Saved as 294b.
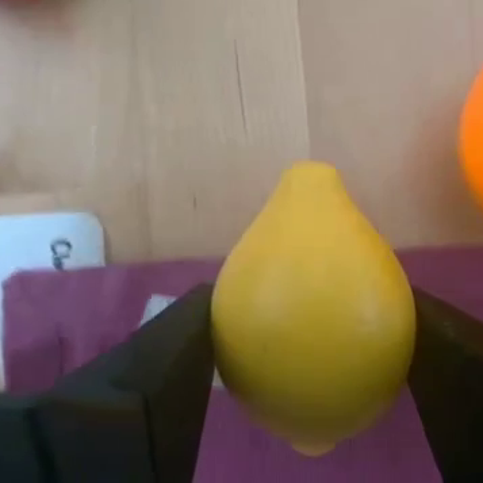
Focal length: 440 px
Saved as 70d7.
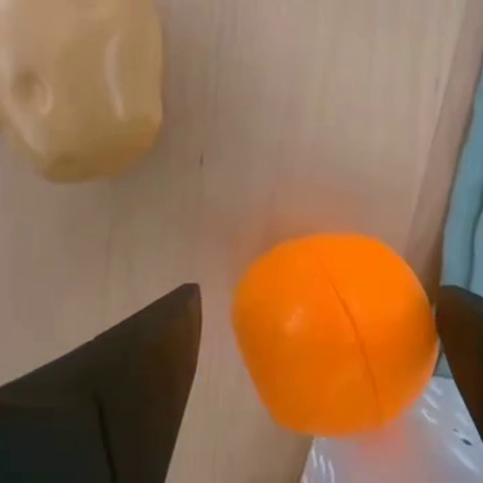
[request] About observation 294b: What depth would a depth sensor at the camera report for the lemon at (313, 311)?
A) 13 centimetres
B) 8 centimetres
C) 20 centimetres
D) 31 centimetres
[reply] B
